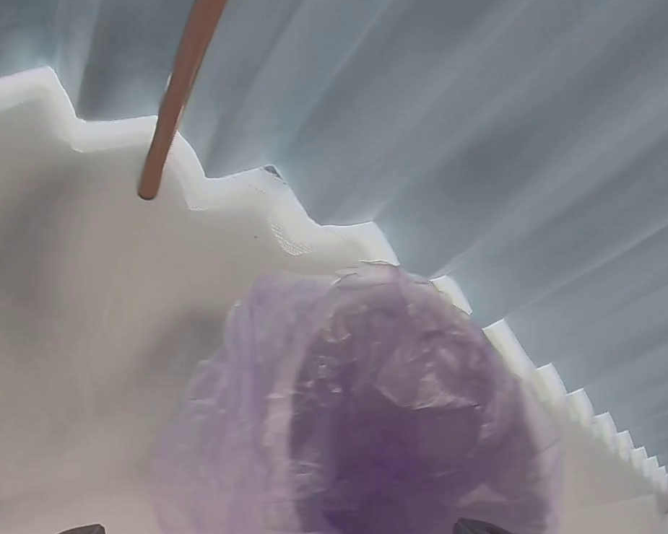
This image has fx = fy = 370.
Question: From the camera's viewpoint, is the spot at <68, 250> closer in than the spot at <384, 120>?
Answer: yes

Question: Can you tell how far the spot at <257, 20> is from the camera? Measure in centimetres.
Answer: 43.7

Question: Camera-to-spot at <327, 320> range? Measure in centimetres.
Answer: 22.6

Question: please estimate depth for the spot at <539, 148>
Measure in centimetres.
Answer: 56.4

Question: The spot at <586, 371> is how far from the camera? Measure in centimetres.
Answer: 88.6

Question: What's the as-the-crow-flies distance from the spot at <384, 120> to the spot at <68, 250>? Measure in centimetres.
Answer: 45.8

Question: The spot at <299, 169> to the spot at <539, 148>, how far? Measure in centimetres.
Answer: 37.9

